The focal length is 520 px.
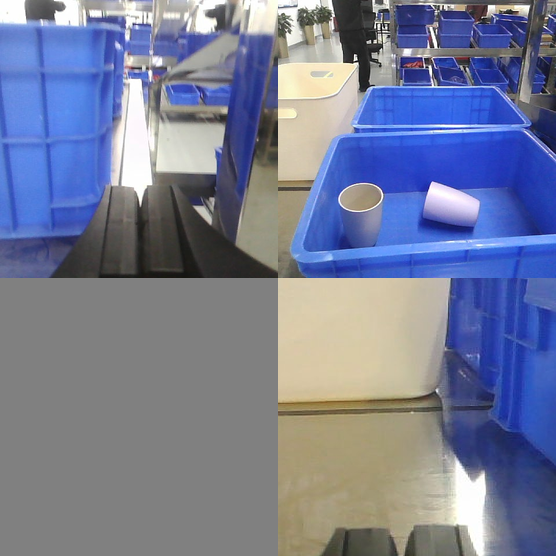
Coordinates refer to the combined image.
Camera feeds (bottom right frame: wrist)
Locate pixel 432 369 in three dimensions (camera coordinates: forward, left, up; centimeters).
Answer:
(56.1, -1.7, 5.1)

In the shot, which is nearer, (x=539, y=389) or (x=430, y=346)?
(x=539, y=389)

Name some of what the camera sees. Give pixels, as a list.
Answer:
- glossy table [339,477]

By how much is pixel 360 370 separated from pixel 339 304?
7.0 cm

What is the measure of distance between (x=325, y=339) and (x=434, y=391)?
144mm

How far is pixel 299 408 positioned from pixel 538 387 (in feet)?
0.814

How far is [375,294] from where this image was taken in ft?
1.675

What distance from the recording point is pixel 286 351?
521 millimetres

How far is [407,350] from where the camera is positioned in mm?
538

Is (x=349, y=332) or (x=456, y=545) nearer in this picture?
(x=456, y=545)

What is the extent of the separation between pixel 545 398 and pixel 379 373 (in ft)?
0.665

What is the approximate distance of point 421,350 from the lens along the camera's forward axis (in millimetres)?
543

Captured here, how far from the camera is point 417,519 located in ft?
1.070

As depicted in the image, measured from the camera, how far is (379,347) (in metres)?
0.532

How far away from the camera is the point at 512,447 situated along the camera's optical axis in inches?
17.33

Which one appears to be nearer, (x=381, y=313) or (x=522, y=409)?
(x=522, y=409)

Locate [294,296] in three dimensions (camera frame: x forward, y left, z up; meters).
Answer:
(0.501, 0.118, 0.116)

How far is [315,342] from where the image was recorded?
520 millimetres
